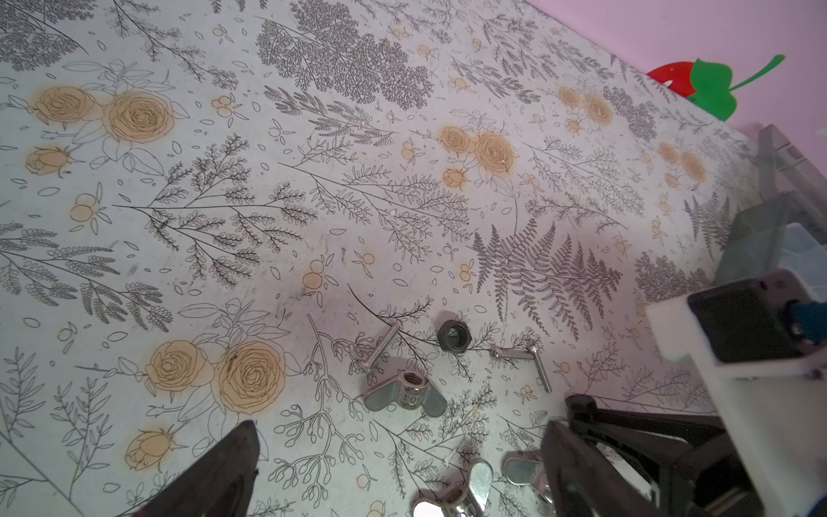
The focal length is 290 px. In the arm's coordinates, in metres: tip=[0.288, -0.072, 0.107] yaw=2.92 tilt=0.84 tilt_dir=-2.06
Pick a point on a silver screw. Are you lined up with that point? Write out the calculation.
Silver screw: at (363, 365)
Spot straight below the gripper: (360, 404)
Offset right in the image ≈ 0.000 m
Offset up in the image ≈ 0.023 m
Image right, in the arm's axes = (cos(yaw), sin(yaw)) = (cos(2.92), sin(2.92)) = (-0.976, 0.220)
Image up, in the arm's axes = (-sin(yaw), cos(yaw)) = (-0.220, -0.976)
Move = offset right * image right + offset up * image up = 0.000 * (-0.976, 0.220) + 0.023 * (-0.220, -0.976) = (-0.005, -0.022) m
New position = tip + move = (0.288, -0.072) + (-0.005, -0.022) = (0.283, -0.094) m
Distance to move = sqrt((-0.005)^2 + (-0.022)^2) = 0.023 m
Lined up (within 0.02 m)? 0.023 >= 0.02, so no
